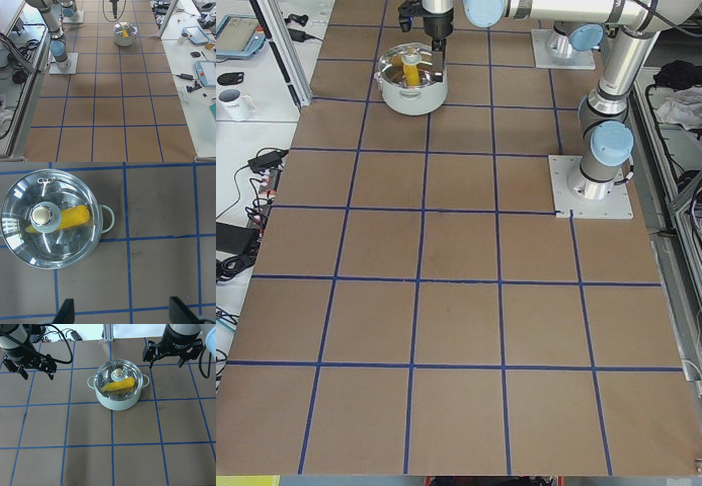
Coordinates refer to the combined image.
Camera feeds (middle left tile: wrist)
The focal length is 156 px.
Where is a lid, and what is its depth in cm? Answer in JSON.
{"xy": [74, 246], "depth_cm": 45.3}
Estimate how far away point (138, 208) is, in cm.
51.5
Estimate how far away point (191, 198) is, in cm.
51.9
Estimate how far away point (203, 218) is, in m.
0.52
